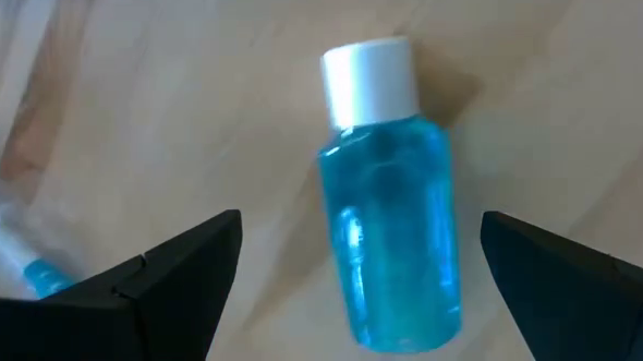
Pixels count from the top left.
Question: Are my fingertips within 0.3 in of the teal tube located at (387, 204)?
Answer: No.

